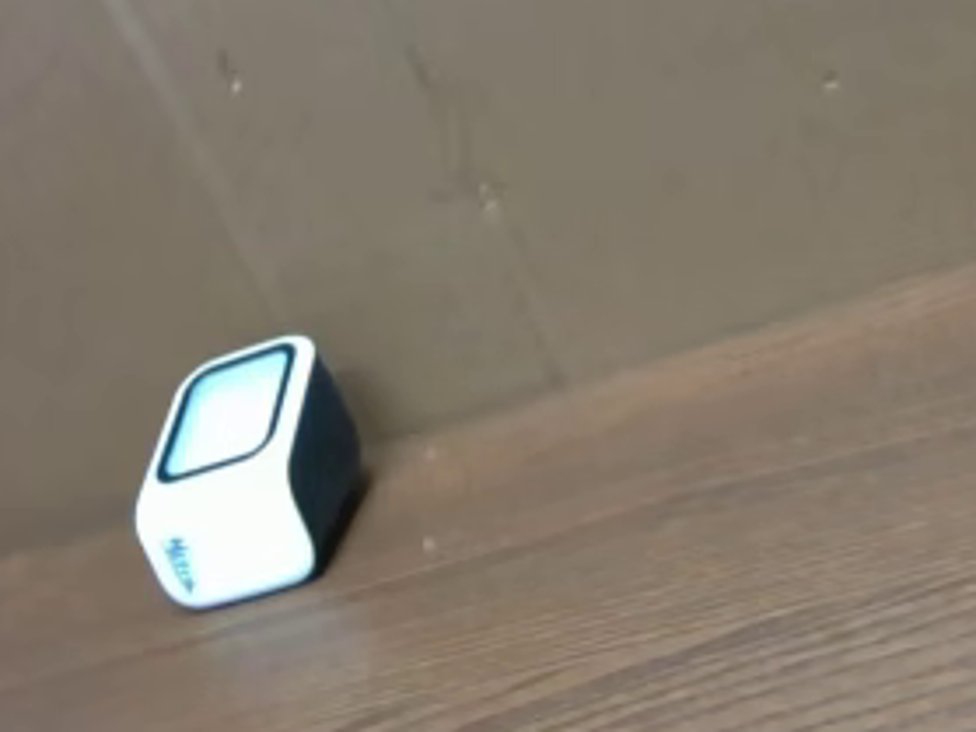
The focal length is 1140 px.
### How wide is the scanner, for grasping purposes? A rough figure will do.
120 mm

